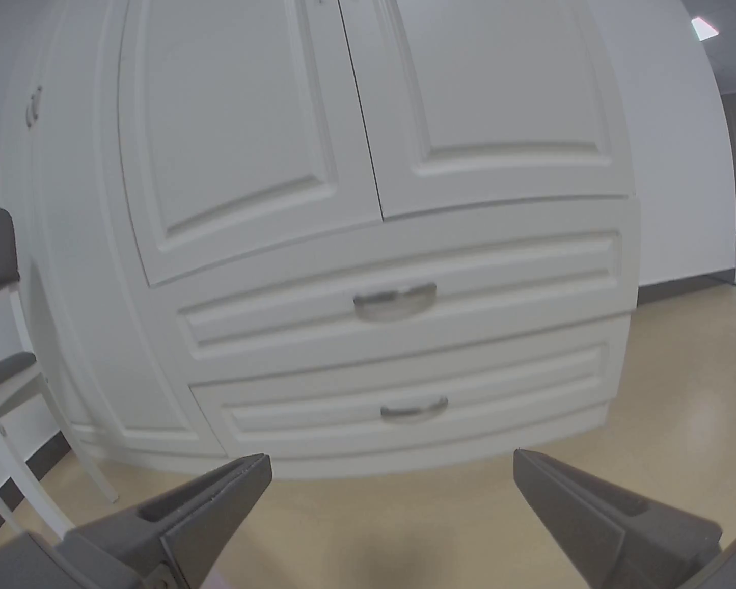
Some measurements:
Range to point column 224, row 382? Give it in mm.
about 410 mm
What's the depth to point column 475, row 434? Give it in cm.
about 39.7 cm
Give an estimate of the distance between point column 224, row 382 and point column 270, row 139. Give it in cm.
about 38.1 cm
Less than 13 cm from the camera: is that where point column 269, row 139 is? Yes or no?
no
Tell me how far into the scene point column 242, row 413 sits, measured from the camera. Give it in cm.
about 42.5 cm
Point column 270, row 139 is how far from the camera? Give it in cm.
about 31.7 cm
